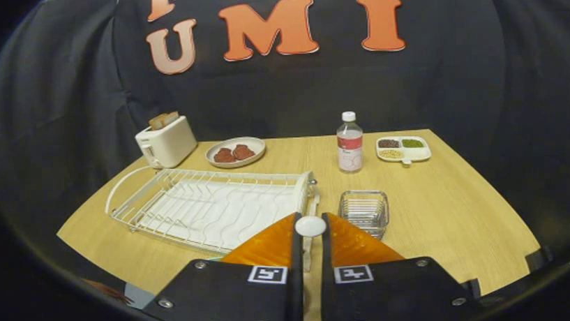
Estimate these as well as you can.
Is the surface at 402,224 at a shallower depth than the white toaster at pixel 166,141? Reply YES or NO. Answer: YES
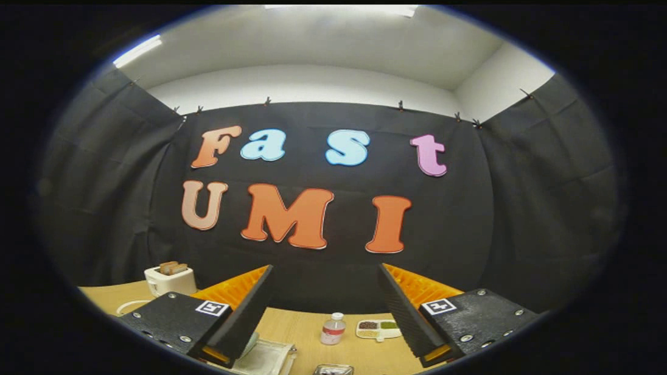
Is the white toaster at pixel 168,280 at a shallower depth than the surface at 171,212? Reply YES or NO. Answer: YES
